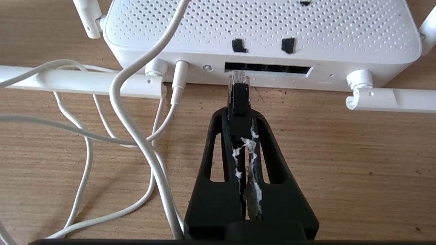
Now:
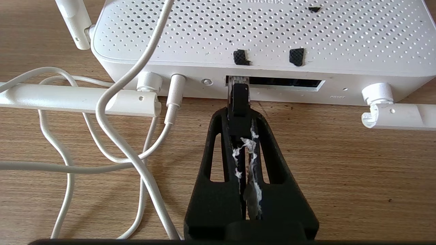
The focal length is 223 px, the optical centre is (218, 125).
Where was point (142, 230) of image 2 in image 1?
[150, 198]
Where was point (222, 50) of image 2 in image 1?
[222, 39]
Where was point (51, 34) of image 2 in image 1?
[63, 25]
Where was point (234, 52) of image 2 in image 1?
[232, 41]
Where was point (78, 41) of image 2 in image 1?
[90, 31]
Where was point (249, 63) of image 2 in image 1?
[246, 50]
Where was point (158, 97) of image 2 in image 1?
[164, 82]
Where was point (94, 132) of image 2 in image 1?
[102, 114]
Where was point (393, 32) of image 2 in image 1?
[375, 24]
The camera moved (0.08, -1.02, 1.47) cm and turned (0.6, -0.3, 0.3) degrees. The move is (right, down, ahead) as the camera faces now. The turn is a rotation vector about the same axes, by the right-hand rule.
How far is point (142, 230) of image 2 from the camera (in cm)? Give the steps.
In image 1: (150, 198)
Lens distortion: small
With the camera's turn undone = (150, 198) rotated by (-0.6, 0.3, -0.3) degrees = (151, 201)
Disparity in y = 201 - 230 = -29 px
Pixels from centre = 201 - 125 = 76 px
Depth = (focal length * move down - pixels from centre * move ahead) / disparity = (223 * (-1.02) - 76 * 1.47) / (-29) = (-227.46 - 111.72) / (-29) = -339.18 / (-29) = 11.7 cm
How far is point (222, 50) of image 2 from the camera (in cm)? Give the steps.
In image 1: (222, 39)
Lens distortion: small
With the camera's turn undone = (222, 39) rotated by (-0.6, 0.3, -0.3) degrees = (223, 42)
Disparity in y = 42 - 50 = -8 px, too small to triangulate
Depth by eye ≈ 11.9 cm
